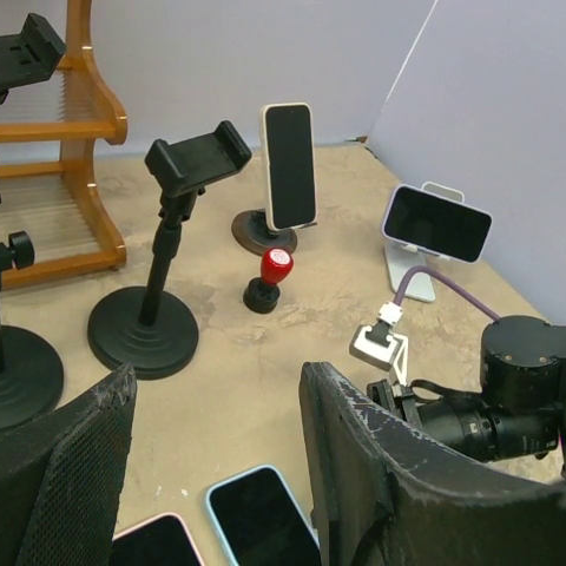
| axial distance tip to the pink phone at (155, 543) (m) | 0.032 |
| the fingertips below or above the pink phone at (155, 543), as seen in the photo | above |
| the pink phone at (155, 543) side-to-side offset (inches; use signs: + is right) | -2.6 |
